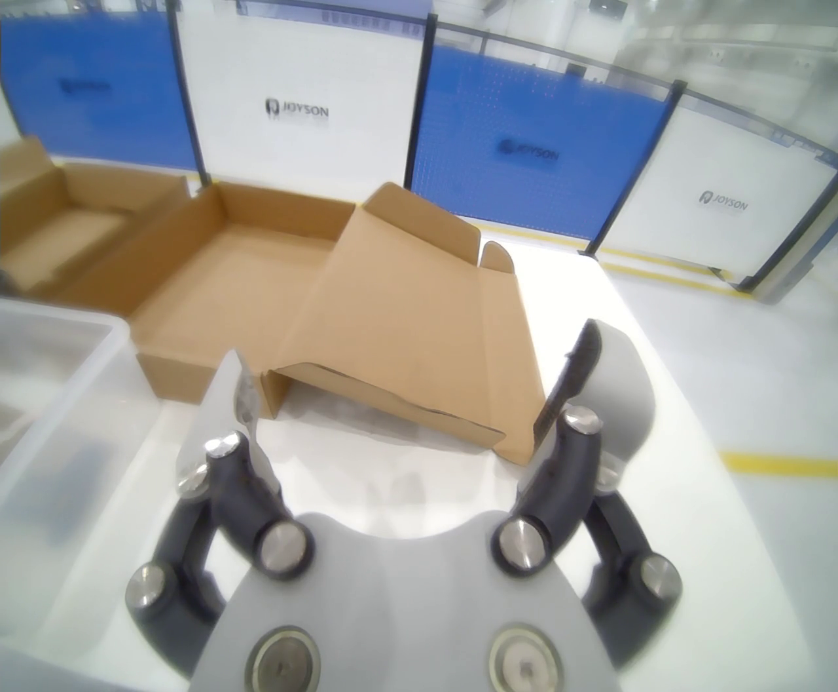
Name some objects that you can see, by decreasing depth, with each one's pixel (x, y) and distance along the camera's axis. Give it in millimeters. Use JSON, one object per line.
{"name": "blue partition panel", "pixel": [499, 140], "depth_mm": 2016}
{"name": "white partition panel", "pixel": [321, 109], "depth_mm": 1974}
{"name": "open brown cardboard box", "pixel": [387, 303], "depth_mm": 350}

